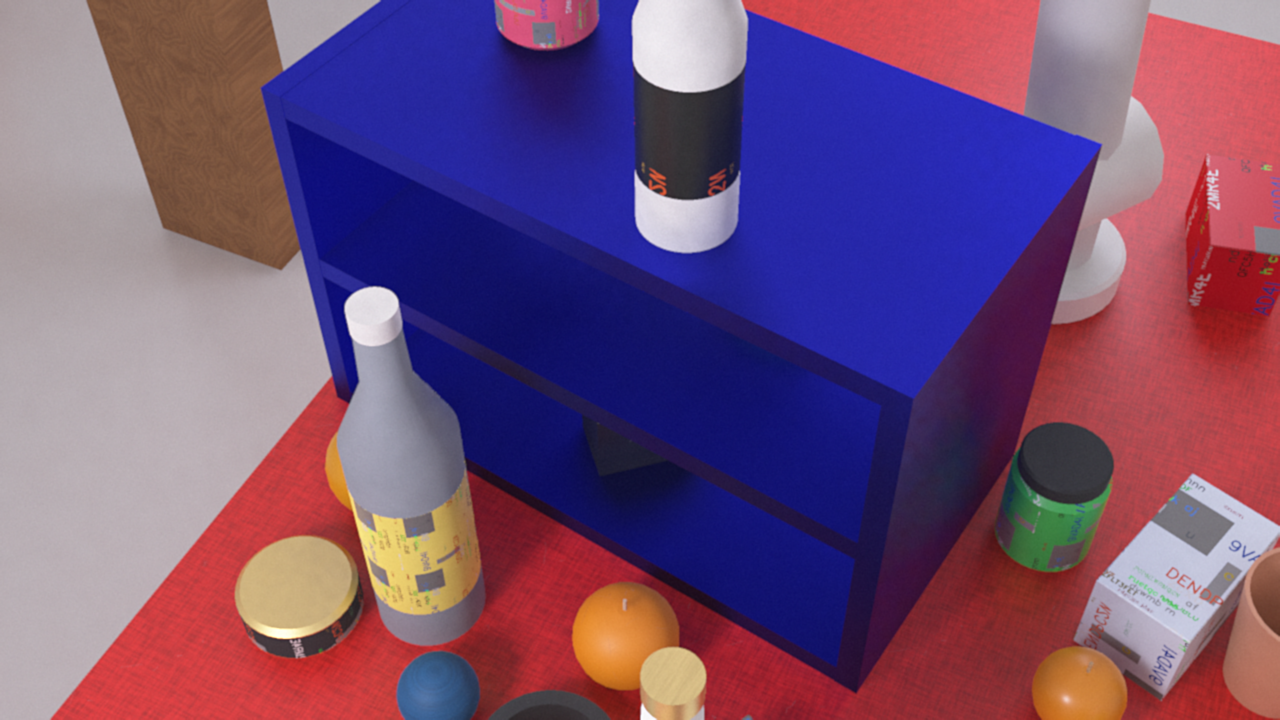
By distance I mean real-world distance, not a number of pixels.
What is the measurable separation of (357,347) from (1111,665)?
52.3cm

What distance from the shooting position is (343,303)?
1112 millimetres

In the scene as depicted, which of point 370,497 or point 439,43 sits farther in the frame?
point 439,43

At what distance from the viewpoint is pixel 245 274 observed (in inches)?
87.53

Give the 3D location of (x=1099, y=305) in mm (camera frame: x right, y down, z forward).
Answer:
(382, -45, 1233)

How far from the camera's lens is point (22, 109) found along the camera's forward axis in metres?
2.49

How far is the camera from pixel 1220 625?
40.63 inches

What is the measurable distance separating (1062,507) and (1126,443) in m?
0.17

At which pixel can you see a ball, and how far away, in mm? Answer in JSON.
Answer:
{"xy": [438, 688], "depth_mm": 955}

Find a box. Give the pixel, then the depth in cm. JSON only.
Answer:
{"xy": [1234, 236], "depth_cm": 120.4}

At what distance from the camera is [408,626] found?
1020 millimetres

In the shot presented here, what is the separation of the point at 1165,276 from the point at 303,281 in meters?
1.34

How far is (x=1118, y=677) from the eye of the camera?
960 millimetres

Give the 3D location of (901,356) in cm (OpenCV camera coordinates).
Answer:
(14.1, -0.2, 80.0)

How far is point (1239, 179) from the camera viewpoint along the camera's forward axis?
4.104ft

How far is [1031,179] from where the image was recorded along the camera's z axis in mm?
895

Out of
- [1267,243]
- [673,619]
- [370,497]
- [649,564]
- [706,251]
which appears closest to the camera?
[706,251]

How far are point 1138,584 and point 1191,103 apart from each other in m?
0.64

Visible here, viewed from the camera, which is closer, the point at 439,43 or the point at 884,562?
the point at 884,562
